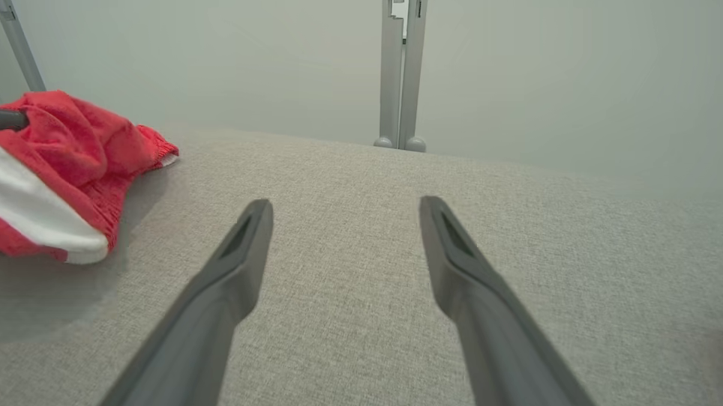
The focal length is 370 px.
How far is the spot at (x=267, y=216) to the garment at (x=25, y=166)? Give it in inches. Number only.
7.2
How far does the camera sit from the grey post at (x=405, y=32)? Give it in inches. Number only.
26.0
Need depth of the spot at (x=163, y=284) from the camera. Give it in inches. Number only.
9.6
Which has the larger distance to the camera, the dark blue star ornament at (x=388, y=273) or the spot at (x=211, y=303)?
Not in frame.
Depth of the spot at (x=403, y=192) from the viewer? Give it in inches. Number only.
13.5
